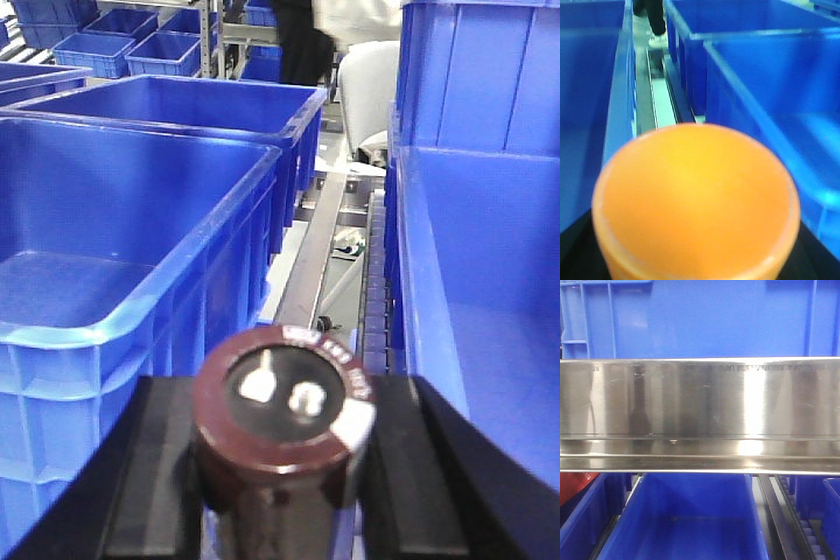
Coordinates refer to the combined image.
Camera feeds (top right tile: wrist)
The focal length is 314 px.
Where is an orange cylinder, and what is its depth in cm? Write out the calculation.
Location: (696, 200)
Edges: (592, 212), (799, 212)
Apparent size = 799 - 592 = 207 px
Physical size ≈ 4.9 cm
Depth = focal length * physical size / apparent size = 314 * 4.9 / 207 = 7.4 cm
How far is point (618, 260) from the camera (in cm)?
6.6
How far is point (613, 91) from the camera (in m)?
0.320
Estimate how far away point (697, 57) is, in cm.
58.1
